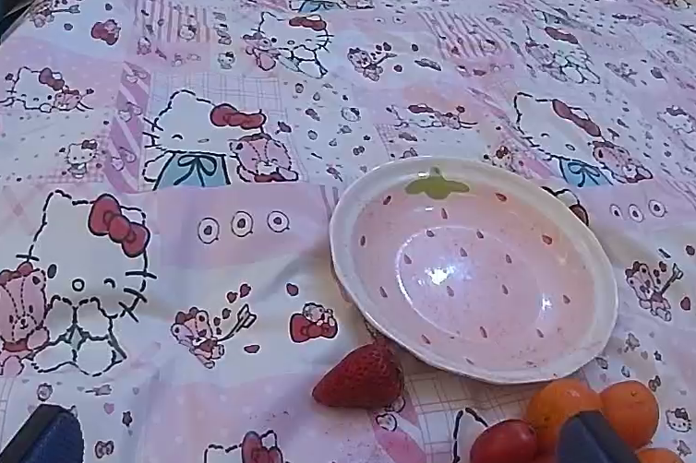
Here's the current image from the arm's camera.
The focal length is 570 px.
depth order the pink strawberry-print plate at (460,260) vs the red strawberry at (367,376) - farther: pink strawberry-print plate
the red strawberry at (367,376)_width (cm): 4.0
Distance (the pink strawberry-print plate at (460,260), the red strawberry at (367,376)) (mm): 142
